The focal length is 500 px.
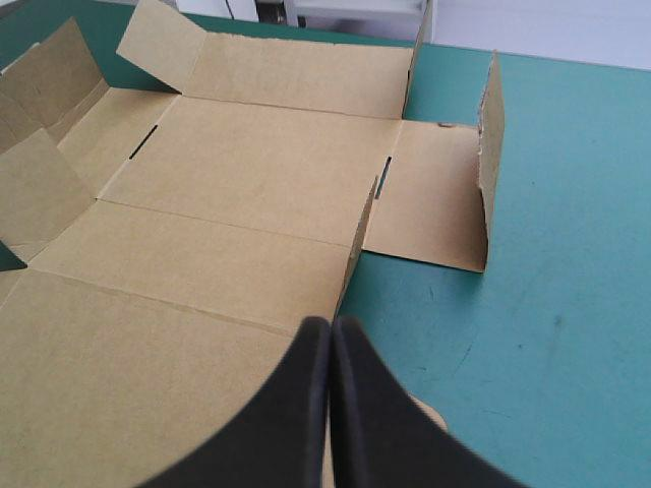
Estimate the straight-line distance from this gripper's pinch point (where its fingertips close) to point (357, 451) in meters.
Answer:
0.055

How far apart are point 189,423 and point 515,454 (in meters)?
0.219

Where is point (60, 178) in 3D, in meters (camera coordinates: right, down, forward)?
(-0.248, -0.040, 0.477)

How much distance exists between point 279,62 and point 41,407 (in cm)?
41.6

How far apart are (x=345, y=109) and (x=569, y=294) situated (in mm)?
293

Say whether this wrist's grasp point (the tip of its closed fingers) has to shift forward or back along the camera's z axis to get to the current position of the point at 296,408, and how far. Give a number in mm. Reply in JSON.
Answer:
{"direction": "back", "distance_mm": 43}

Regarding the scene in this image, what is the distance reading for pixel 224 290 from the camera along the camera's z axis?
1.387ft

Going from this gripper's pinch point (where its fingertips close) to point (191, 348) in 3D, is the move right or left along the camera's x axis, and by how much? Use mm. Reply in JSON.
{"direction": "left", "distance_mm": 104}

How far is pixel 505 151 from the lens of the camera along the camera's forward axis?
490 millimetres

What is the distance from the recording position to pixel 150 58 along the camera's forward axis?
0.577 m

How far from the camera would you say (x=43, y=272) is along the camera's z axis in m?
0.455

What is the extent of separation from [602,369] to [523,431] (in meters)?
0.073

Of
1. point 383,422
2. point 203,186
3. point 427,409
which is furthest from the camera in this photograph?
point 203,186

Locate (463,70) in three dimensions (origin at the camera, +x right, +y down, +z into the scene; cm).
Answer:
(15.9, -17.1, 57.7)

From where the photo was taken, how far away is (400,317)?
15.34 inches

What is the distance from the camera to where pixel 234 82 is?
1.952ft

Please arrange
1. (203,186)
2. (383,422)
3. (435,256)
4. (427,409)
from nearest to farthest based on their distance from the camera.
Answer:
(383,422)
(427,409)
(435,256)
(203,186)

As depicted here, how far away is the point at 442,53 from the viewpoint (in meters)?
0.604

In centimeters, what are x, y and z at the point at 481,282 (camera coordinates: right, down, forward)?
(12.5, 4.9, 40.1)

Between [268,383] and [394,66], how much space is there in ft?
1.681

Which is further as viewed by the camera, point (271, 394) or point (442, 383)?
point (442, 383)

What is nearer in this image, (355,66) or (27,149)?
(27,149)

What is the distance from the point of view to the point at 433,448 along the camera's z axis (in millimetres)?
69

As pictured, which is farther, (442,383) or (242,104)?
(242,104)

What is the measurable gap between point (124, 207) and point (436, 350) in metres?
0.325

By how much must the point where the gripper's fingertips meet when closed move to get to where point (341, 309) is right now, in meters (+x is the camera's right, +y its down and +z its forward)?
(0.012, 0.039, 0.278)

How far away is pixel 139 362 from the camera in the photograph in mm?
390
